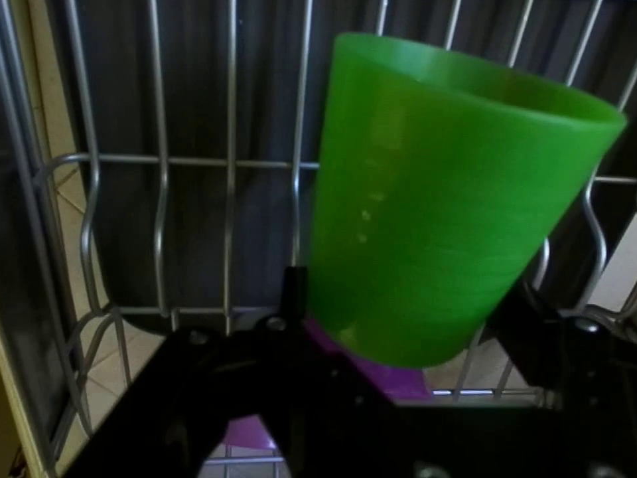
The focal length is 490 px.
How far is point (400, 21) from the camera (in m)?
0.217
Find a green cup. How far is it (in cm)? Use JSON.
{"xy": [464, 143], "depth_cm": 9.7}
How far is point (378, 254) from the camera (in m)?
0.120
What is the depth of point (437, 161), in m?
0.101
